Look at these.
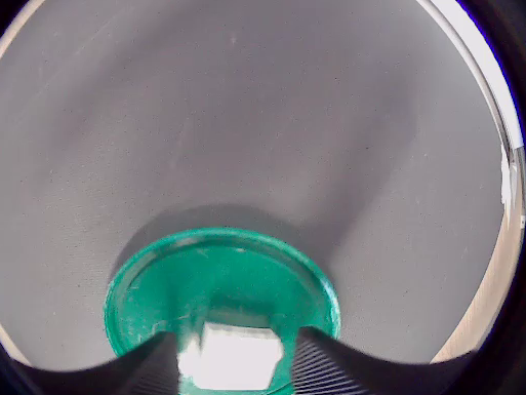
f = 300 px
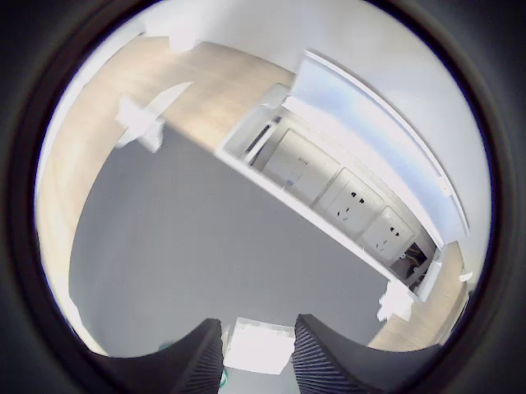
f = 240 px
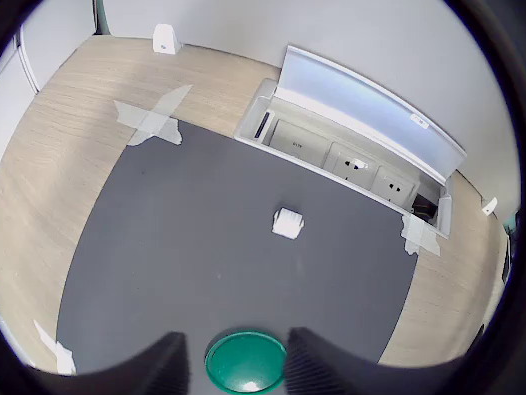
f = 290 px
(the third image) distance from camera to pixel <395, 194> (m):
0.429
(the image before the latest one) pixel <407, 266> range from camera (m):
0.351
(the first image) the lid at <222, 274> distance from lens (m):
0.087
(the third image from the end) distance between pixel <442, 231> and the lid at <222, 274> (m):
0.101
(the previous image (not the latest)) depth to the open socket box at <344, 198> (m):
0.315
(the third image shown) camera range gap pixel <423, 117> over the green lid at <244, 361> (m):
0.052
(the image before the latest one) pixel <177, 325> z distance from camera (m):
0.182
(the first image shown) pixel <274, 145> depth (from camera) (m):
0.091
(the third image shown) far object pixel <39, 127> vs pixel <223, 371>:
pixel <39, 127>
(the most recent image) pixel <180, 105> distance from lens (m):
0.331
